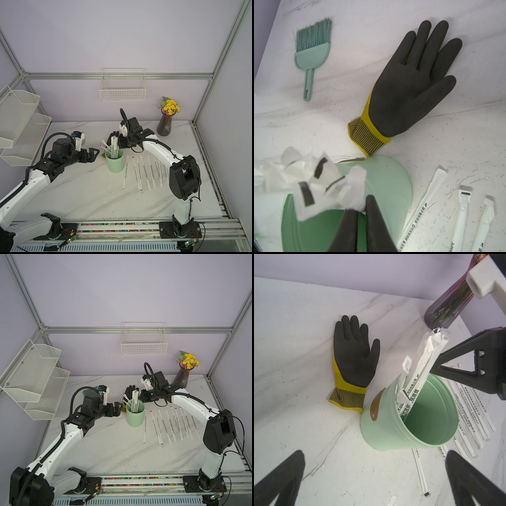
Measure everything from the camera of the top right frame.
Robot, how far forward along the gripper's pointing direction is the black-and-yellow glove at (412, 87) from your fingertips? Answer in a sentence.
In the pointing direction, the distance still to close between the jaws and the black-and-yellow glove at (412, 87) is 6.7 inches.

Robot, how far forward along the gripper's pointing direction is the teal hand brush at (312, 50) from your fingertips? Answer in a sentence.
In the pointing direction, the distance still to close between the jaws and the teal hand brush at (312, 50) is 13.5 inches.

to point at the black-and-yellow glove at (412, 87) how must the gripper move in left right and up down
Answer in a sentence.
To face the black-and-yellow glove at (412, 87) head-on, the hand should translate 3.3 inches right and 1.3 inches up.

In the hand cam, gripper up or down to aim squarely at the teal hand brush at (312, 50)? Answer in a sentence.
In the camera picture, the vertical way to aim at the teal hand brush at (312, 50) is up.

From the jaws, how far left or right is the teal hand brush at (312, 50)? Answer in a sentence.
Measured left/right from the fingertips, the teal hand brush at (312, 50) sits 5.1 inches left.

